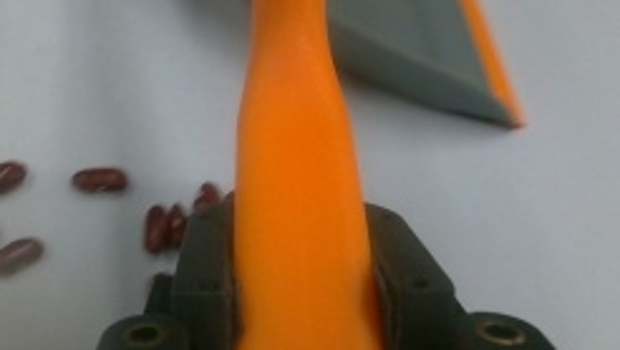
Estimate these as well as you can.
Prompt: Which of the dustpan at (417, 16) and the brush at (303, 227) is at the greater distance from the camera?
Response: dustpan

